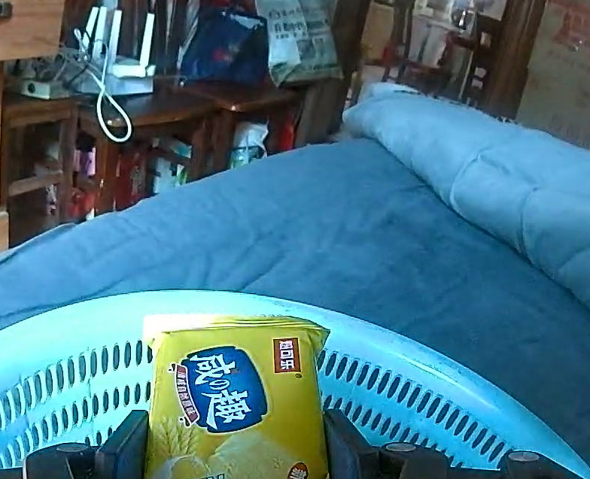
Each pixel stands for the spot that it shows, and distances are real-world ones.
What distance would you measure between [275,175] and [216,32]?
112.6 centimetres

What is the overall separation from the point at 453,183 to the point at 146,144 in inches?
40.66

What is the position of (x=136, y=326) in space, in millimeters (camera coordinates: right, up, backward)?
(-84, -46, -290)

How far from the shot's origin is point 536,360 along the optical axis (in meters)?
0.595

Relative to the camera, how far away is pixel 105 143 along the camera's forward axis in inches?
49.96

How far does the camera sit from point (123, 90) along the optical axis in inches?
55.92

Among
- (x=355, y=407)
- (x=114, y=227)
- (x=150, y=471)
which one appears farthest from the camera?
(x=114, y=227)

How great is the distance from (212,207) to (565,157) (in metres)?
0.618

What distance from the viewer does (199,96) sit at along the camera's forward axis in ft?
5.273

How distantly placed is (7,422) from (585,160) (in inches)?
37.39

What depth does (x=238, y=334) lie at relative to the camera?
15.4 cm

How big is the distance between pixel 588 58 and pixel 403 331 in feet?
4.618

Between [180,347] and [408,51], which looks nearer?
[180,347]

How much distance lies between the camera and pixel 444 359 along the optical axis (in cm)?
33.9

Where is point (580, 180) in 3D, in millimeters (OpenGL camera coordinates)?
(465, 102, -835)

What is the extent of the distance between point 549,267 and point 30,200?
123.4 centimetres

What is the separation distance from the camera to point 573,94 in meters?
1.556

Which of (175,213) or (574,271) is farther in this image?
(574,271)

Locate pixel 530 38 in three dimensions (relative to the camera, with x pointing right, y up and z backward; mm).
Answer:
(764, 654, -1635)

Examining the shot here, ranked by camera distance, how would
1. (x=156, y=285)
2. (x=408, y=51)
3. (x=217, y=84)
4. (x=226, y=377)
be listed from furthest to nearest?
(x=408, y=51), (x=217, y=84), (x=156, y=285), (x=226, y=377)

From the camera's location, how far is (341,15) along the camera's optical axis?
2195 millimetres

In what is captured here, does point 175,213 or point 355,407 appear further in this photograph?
point 175,213

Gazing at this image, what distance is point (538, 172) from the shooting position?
2.880 feet
